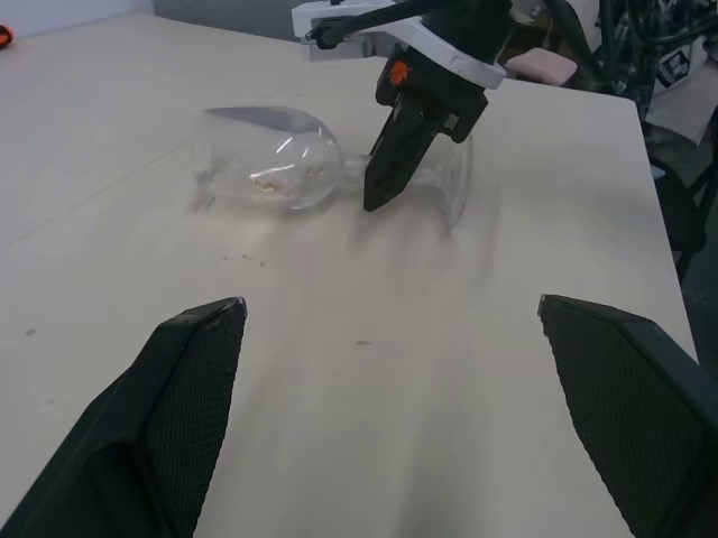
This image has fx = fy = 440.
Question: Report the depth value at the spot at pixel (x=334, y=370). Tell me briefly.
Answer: Maybe 218 mm.

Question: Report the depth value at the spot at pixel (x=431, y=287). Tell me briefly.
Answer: Maybe 270 mm.

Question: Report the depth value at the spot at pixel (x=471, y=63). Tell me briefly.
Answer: Maybe 234 mm.

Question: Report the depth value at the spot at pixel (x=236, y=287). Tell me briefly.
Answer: Maybe 261 mm.

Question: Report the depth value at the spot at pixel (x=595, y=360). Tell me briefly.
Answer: Maybe 80 mm.

